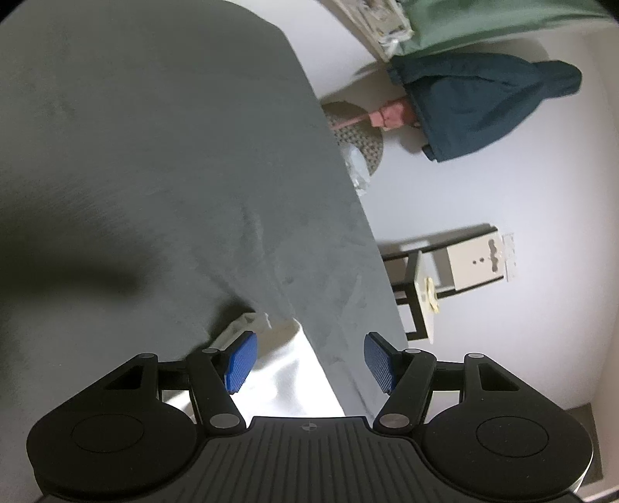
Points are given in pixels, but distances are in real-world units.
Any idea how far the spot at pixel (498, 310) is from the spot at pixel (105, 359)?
86.0 in
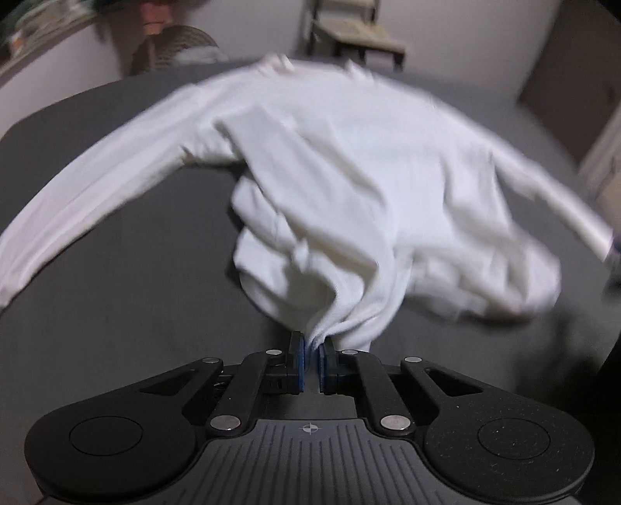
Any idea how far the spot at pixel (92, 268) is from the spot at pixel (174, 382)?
7.4 in
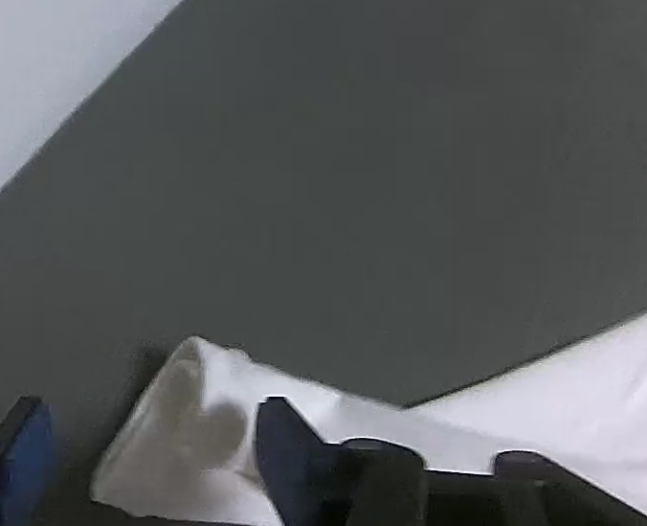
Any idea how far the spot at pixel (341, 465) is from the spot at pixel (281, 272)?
4.2 in
